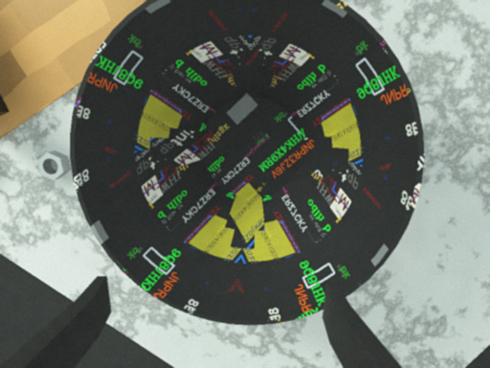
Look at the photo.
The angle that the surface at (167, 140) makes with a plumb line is 39°.
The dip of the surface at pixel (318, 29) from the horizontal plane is 59°.
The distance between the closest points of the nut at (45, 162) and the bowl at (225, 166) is 104 mm.
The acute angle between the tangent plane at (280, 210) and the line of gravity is 40°.
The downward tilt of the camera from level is 75°.
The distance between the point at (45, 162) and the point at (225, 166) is 189 mm.
